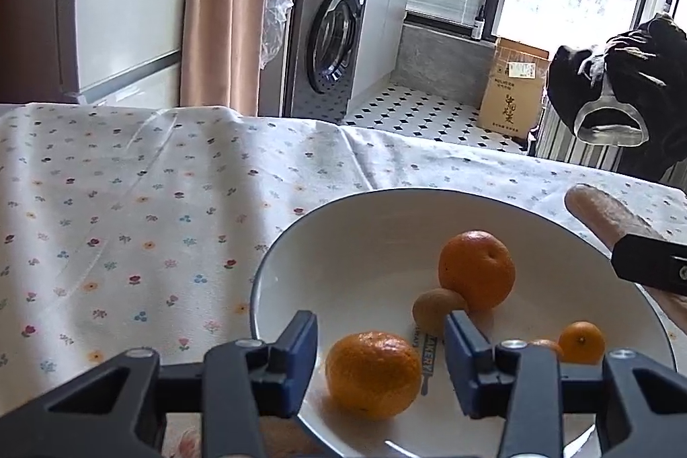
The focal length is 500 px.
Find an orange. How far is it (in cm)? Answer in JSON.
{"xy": [372, 369], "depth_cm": 18.8}
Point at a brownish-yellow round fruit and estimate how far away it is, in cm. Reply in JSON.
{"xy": [581, 341], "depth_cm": 23.2}
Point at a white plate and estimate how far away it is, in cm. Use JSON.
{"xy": [356, 259], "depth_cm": 26.8}
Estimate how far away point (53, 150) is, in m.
0.343
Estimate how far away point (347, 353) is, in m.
0.195
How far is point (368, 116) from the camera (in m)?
2.357
